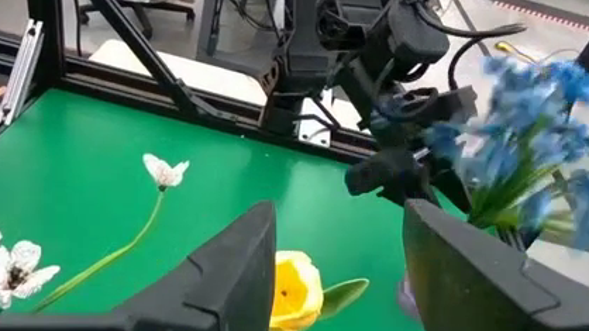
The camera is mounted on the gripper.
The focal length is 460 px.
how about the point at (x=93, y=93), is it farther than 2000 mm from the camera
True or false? false
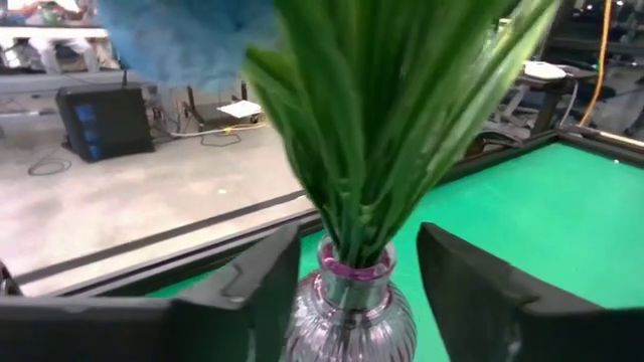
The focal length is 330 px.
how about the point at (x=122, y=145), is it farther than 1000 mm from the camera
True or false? true
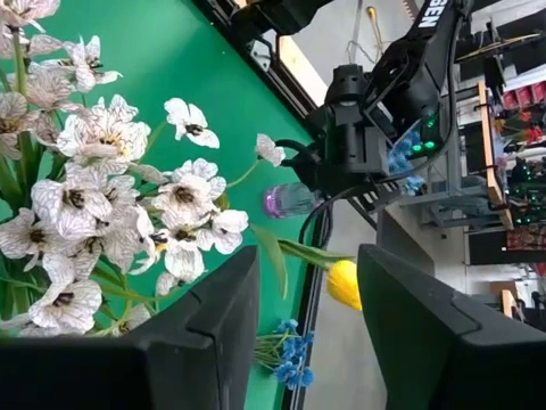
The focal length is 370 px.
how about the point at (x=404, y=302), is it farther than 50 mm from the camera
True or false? true
